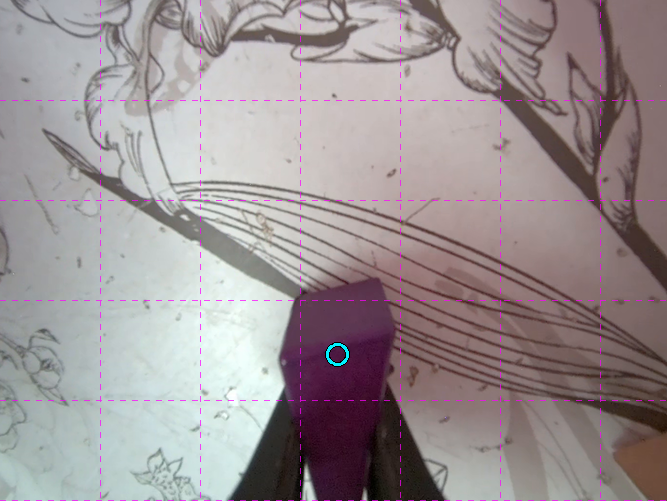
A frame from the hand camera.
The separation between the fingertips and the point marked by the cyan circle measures 3.3 centimeters.
